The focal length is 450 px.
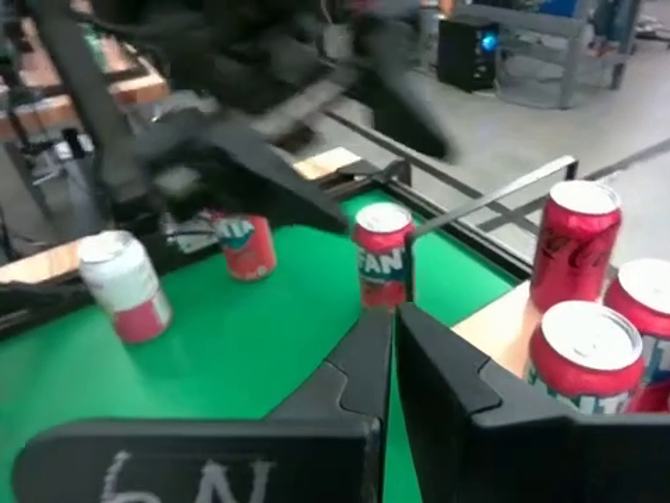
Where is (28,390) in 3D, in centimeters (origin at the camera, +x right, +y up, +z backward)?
(-32.9, -14.9, -50.2)

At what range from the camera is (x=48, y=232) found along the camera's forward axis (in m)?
2.230

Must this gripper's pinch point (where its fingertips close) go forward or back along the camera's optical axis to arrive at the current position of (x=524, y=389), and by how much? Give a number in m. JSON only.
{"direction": "back", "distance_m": 0.044}

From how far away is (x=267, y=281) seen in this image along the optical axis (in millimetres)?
601

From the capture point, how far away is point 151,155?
0.655 feet

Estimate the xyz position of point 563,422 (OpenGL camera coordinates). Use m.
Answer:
(0.019, -0.014, -0.037)

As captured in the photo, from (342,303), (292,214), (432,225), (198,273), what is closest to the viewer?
(292,214)

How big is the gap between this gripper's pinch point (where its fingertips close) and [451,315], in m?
0.425

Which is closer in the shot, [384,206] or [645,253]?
[384,206]

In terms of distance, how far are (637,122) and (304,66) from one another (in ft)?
10.129

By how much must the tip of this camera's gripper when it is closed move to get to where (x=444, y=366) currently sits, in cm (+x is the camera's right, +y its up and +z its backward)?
(0.1, 0.0, 3.7)

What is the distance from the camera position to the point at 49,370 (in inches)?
20.50

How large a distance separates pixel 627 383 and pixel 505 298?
21.9 cm

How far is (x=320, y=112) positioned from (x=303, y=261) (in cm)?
38.2

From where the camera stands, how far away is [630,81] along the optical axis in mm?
3147

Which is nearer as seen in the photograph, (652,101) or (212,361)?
(212,361)

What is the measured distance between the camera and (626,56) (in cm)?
299.7

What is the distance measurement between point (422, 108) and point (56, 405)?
18.67 inches

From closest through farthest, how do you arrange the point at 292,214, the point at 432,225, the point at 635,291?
1. the point at 292,214
2. the point at 635,291
3. the point at 432,225

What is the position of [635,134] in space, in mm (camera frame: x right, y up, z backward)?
(1723, 667, -2502)

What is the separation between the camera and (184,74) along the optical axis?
261mm

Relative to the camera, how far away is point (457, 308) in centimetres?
52.3

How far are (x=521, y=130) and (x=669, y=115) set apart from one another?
90.9 cm

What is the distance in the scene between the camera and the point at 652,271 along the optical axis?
0.986ft

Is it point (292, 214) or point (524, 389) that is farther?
point (292, 214)

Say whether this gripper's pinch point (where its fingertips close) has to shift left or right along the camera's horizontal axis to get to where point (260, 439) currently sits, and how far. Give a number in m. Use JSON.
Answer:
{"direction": "left", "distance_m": 0.022}

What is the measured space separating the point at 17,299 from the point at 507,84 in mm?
3418
